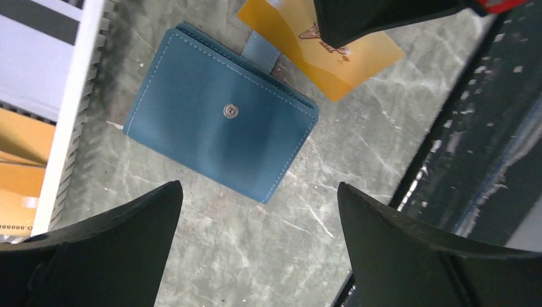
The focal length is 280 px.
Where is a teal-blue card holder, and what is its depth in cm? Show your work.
Position in the image: (221, 121)
Edge pixels: (147, 73), (292, 161)
Span in pixels = sqrt((292 - 147)^2 + (161 - 73)^2) = 170 px
Real span: about 10.4 cm
Depth = focal length * real span / span in pixels = 280 * 10.4 / 170 = 17.1 cm
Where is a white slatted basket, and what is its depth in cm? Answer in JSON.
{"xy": [77, 96], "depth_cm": 13.5}
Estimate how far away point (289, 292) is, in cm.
24.8
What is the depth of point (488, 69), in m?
0.196
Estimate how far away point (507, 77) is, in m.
0.198
